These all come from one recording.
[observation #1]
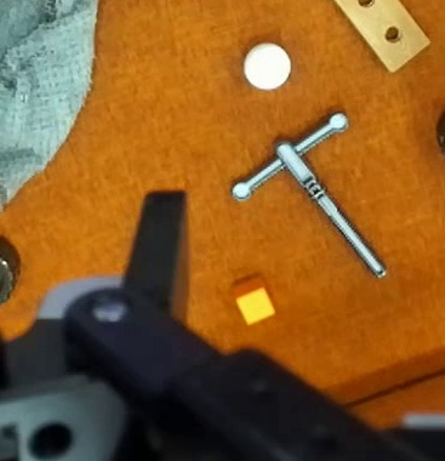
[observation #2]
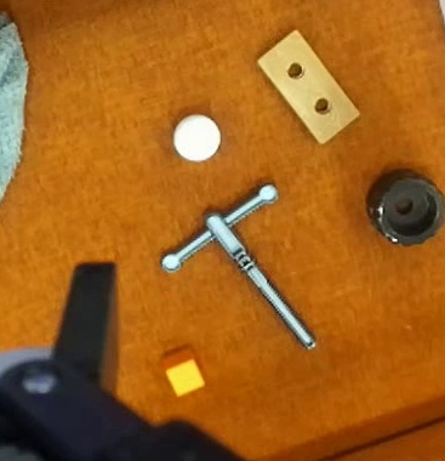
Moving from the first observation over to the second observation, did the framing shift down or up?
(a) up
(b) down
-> (a)
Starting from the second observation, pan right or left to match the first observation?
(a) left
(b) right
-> (a)
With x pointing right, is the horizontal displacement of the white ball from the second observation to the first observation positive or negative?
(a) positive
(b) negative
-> (a)
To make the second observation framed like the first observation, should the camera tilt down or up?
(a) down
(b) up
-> (a)
